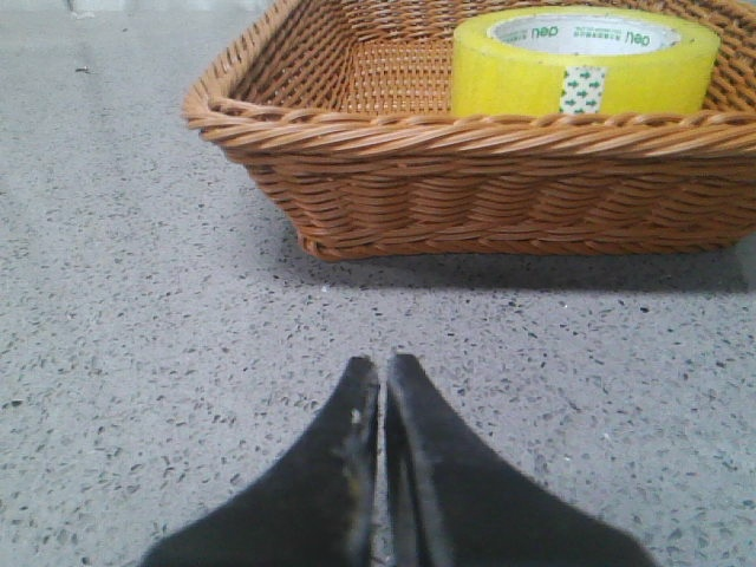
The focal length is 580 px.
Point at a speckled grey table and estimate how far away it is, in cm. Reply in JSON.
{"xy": [131, 297], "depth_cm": 21.7}
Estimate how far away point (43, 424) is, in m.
0.170
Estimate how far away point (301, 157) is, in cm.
17.8
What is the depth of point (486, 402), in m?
0.172
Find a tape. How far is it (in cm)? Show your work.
Position in the image: (585, 62)
Endpoints: (453, 60), (715, 60)
Size in pixels = 715 − 453 = 262 px
Physical size ≈ 10.5 cm
Depth = focal length × physical size ÷ size in pixels = 580 × 10.5 ÷ 262 = 23.2 cm
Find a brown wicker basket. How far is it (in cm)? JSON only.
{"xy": [356, 131], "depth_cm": 17.0}
